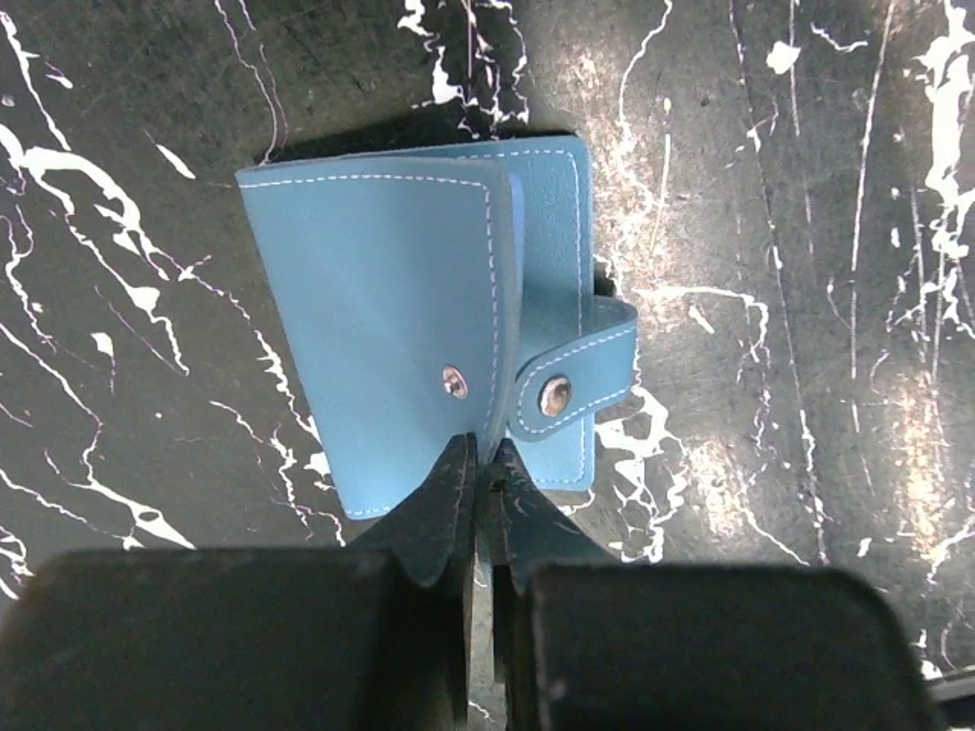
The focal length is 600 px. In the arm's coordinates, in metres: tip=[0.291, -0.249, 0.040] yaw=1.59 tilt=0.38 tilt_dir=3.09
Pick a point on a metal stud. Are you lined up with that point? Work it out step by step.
Metal stud: at (556, 392)
Where the gripper would land: (480, 390)
Error right in the picture ≈ 0.016 m
Error up in the picture ≈ 0.021 m
Picture right, in the arm's axes = (cos(yaw), sin(yaw)) = (cos(1.59), sin(1.59)) = (-0.019, 1.000)
Picture up, in the arm's axes = (-sin(yaw), cos(yaw)) = (-1.000, -0.019)
Move = error right × picture right + error up × picture up = 0.016 × (-0.019, 1.000) + 0.021 × (-1.000, -0.019) = (-0.021, 0.016) m
Goal = tip + move = (0.291, -0.249) + (-0.021, 0.016) = (0.270, -0.233) m
Distance to move = √((-0.021)² + 0.016²) = 0.026 m
Lined up (within 0.02 m)? 0.026 ≥ 0.02, so no
